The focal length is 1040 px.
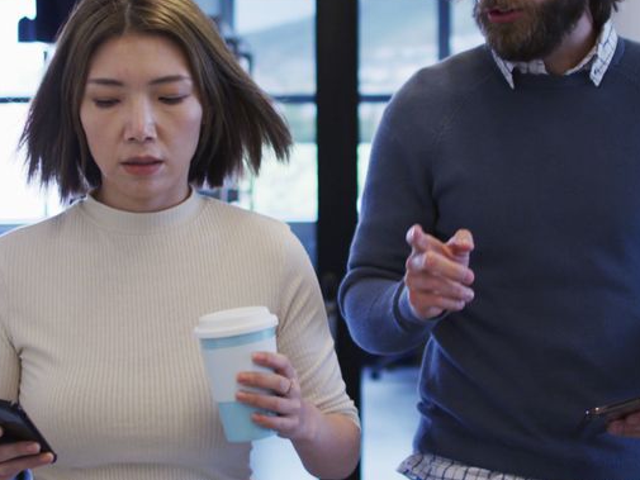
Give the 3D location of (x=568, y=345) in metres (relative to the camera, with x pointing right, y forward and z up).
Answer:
(0.35, 1.45, -0.15)

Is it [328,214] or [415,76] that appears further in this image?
[328,214]

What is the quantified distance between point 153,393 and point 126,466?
102mm

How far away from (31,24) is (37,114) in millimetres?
2014

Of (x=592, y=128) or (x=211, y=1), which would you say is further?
(x=211, y=1)

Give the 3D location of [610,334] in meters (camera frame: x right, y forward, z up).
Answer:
(0.41, 1.45, -0.13)

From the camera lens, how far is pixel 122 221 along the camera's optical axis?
140cm

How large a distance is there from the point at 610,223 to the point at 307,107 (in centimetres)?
211

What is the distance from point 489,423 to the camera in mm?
1473

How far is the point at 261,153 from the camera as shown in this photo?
1.48m

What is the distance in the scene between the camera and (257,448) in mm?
3939

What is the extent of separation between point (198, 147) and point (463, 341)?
47 cm

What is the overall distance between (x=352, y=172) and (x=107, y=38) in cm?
196

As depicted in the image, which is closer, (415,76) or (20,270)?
(20,270)

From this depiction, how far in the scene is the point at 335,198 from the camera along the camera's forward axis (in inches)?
129

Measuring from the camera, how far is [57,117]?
55.7 inches

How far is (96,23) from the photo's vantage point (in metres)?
1.35

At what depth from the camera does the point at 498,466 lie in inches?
57.6

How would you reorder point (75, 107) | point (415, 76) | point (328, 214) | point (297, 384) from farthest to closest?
1. point (328, 214)
2. point (415, 76)
3. point (75, 107)
4. point (297, 384)

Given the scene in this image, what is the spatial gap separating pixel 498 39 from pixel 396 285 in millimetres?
387

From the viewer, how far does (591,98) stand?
1506mm

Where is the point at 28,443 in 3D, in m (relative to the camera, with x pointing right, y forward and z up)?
(-0.31, 1.15, -0.22)

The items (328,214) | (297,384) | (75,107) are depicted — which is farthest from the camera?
(328,214)
